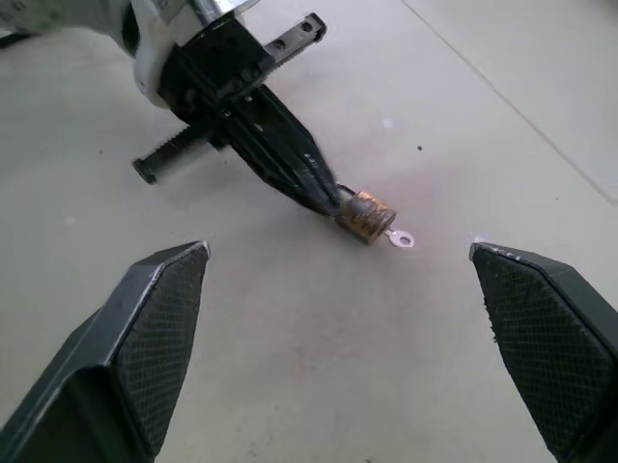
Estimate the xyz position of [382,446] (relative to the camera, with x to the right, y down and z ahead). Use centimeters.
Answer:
(3.1, 8.5, 14.8)

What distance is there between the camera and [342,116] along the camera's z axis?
246mm

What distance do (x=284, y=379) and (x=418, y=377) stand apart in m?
0.058

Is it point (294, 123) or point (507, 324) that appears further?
point (294, 123)

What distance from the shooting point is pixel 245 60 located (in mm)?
165

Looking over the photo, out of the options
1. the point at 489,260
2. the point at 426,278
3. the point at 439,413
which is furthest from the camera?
the point at 426,278

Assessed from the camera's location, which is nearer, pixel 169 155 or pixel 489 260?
pixel 489 260

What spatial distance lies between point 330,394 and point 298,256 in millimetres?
68

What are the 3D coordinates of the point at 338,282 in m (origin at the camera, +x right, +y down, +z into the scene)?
(0.017, 0.026, 0.190)

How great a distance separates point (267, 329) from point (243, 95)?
108 mm

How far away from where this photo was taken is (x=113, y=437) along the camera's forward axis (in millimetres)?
60

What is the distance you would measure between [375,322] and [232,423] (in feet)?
0.253

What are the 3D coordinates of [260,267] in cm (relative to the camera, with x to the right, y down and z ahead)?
(-2.2, 1.8, 18.9)

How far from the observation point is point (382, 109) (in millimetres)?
255

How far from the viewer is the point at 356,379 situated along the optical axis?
16.6cm

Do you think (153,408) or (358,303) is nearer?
(153,408)

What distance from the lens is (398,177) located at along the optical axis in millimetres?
227

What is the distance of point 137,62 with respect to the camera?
16.9cm

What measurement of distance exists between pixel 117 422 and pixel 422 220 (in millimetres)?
184

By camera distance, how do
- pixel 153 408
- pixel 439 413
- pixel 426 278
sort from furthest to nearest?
pixel 426 278, pixel 439 413, pixel 153 408

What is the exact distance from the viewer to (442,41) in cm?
30.5

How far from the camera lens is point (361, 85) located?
0.867 ft

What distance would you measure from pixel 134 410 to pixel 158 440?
0.012 metres
